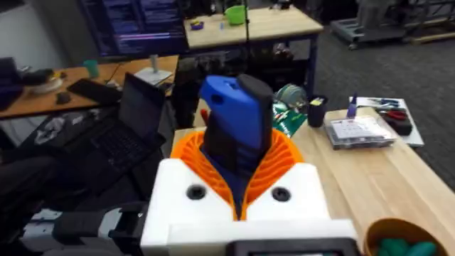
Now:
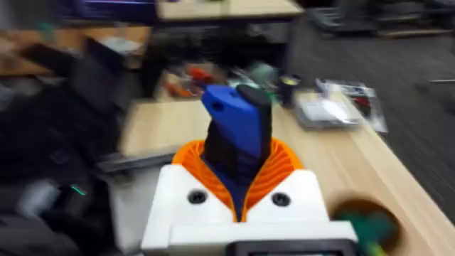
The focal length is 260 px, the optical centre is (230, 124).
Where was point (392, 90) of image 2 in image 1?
[429, 98]
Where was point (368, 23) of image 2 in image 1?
[397, 31]
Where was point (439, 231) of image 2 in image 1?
out of view
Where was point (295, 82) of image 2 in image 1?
[321, 101]
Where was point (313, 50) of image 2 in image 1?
[340, 63]
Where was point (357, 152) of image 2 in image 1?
[392, 170]
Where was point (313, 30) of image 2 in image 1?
[338, 42]
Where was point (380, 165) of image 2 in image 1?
[418, 183]
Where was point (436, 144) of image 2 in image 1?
out of view
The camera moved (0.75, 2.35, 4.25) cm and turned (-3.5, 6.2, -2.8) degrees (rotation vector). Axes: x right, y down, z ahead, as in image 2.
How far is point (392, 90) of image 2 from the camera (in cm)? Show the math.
In image 1: (429, 98)
Lens distortion: small
Without the rotation = (429, 98) rotated by (3.5, -6.2, 2.8) degrees = (390, 93)
Disparity in y = 93 - 90 = 3 px, too small to triangulate
Estimated depth: about 250.1 cm
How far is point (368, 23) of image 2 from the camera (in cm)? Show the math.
In image 1: (397, 31)
Lens distortion: small
Without the rotation = (397, 31) rotated by (3.5, -6.2, 2.8) degrees = (367, 26)
Disparity in y = 26 - 23 = 3 px, too small to triangulate
Estimated depth: about 368.4 cm
